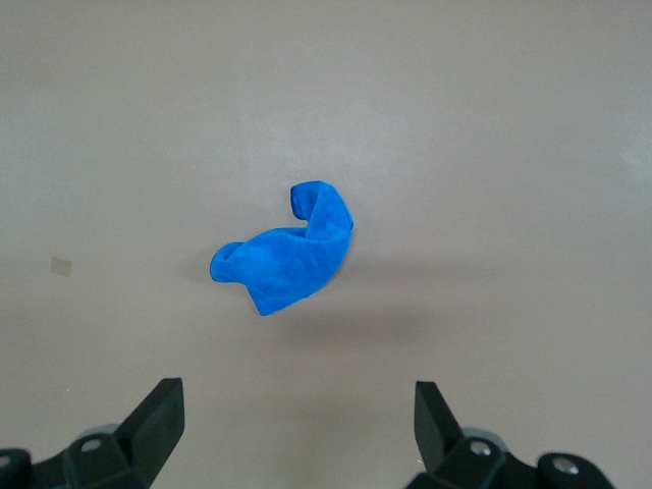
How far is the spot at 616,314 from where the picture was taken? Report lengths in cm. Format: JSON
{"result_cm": 59.2}

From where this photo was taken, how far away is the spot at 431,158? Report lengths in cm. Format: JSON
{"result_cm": 56.7}

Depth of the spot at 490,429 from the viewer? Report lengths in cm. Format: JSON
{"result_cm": 61.1}

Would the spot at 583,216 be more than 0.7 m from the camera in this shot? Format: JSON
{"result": false}

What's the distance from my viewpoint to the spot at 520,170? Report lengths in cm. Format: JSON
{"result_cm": 56.8}

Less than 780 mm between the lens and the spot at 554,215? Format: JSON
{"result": true}

